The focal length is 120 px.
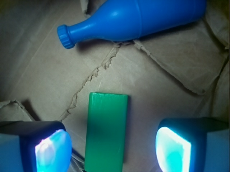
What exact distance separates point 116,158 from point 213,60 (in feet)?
0.377

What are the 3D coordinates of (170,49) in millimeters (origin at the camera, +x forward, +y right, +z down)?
(97, 51, -32)

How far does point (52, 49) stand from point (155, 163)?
0.141 m

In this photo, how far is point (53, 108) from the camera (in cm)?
11.0

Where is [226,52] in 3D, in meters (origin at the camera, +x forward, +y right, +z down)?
(0.095, 0.106, -0.031)

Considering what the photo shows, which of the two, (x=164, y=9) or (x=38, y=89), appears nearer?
(x=164, y=9)

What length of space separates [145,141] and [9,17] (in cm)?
17.1

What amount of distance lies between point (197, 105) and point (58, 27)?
12.8 cm

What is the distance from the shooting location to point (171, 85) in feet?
0.329

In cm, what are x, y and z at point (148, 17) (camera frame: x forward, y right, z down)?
(7.8, 2.7, -4.8)

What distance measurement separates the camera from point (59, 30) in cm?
8.3

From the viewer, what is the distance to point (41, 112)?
0.111m

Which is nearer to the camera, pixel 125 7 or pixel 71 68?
pixel 125 7

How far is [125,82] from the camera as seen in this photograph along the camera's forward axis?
105 millimetres

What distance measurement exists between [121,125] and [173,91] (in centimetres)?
5.3

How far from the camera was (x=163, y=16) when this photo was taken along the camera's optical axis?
78 mm

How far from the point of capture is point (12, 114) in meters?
0.109

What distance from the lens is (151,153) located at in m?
0.100

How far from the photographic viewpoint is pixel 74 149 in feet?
0.347

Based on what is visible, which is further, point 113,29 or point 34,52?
point 34,52

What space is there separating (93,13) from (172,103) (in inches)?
4.19
